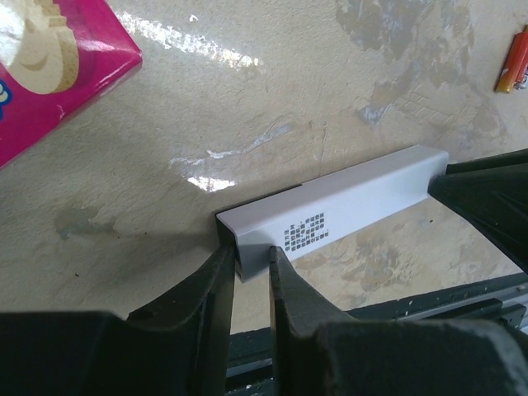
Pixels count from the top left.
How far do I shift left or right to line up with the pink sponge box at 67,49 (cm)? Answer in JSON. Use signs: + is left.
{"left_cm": 3.8}
